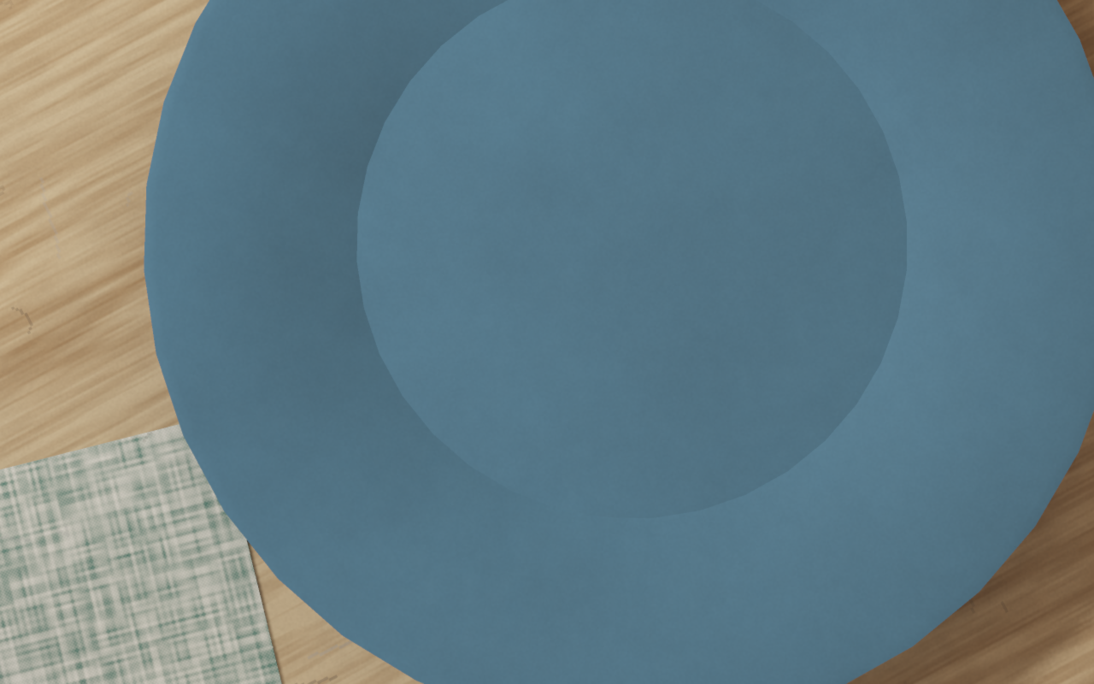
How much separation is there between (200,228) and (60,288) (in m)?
0.042

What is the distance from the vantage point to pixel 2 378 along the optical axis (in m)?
0.563

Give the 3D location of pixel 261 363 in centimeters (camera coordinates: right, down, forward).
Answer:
(-7.0, 0.5, 55.0)

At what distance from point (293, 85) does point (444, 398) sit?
3.37 inches

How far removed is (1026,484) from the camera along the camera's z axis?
0.545 meters

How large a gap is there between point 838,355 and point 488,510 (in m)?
0.095

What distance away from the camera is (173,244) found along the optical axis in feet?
1.800

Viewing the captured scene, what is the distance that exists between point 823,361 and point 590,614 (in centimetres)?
8.5

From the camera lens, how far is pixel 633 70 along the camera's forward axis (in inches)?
22.19

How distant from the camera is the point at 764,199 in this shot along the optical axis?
0.562m

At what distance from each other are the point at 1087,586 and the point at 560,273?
15.2 cm

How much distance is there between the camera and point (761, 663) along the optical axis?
54.3cm

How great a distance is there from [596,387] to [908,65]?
111 millimetres

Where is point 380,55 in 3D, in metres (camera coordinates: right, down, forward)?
(-0.041, -0.071, 0.561)

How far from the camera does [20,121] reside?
0.567m

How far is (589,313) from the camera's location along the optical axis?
560 millimetres

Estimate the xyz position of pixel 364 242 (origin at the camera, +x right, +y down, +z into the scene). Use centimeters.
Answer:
(-4.5, -2.5, 56.1)

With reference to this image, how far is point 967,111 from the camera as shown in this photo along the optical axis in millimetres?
556
